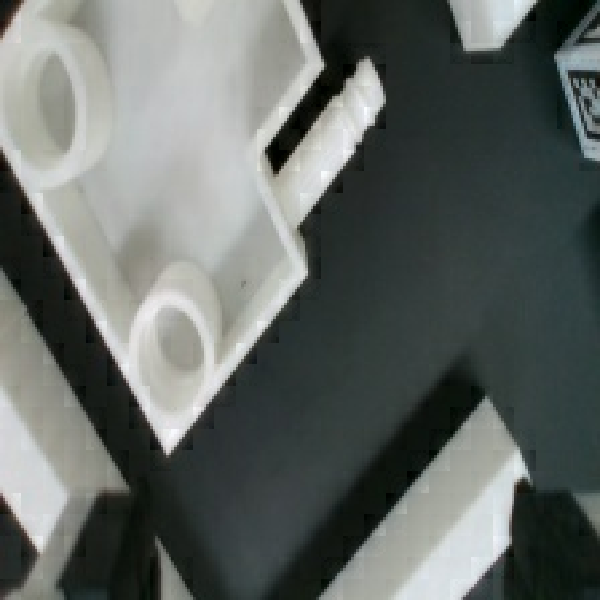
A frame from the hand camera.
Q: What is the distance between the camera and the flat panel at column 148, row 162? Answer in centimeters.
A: The camera is 17.9 centimeters from the flat panel at column 148, row 162.
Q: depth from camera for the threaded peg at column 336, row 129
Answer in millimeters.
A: That's 164 millimeters.
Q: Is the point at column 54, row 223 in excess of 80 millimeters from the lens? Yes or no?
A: yes
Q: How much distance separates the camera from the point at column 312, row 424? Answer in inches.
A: It's 8.0 inches away.
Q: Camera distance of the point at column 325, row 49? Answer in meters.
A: The depth is 0.176 meters.
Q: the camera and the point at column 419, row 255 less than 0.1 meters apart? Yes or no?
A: no
